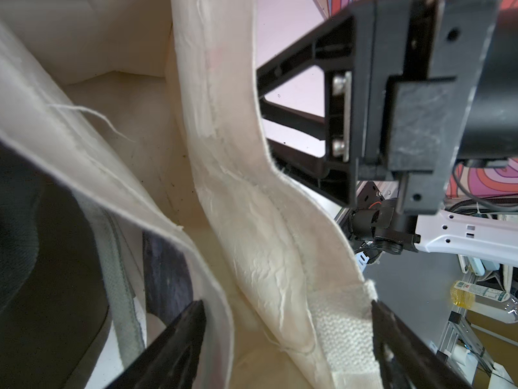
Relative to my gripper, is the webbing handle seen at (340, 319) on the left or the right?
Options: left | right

right

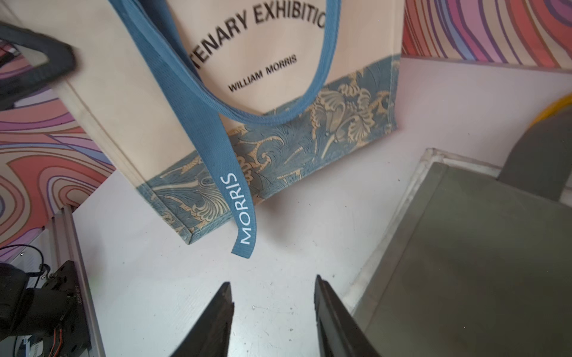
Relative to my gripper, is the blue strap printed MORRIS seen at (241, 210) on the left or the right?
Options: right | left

left

